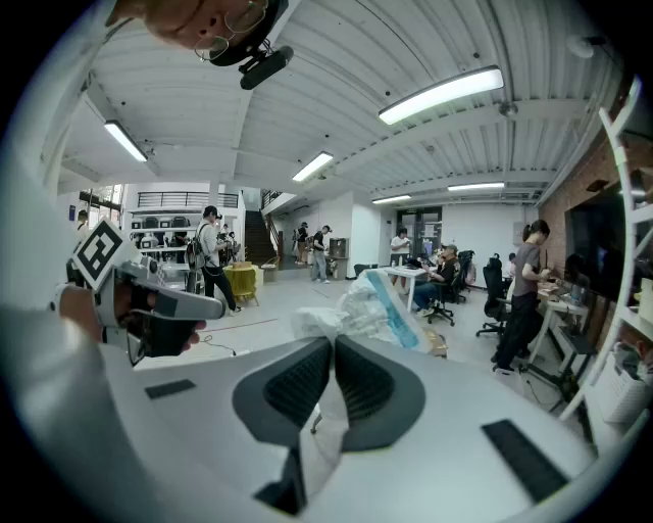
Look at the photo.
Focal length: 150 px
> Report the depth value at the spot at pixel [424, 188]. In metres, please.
About 3.506 m
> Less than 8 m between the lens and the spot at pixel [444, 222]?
Yes
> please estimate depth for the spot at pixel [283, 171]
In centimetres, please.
About 342.4 cm
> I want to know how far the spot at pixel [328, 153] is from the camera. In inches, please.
About 80.2 in
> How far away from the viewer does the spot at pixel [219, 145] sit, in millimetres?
About 1847 mm
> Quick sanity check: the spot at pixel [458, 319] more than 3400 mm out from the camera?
No
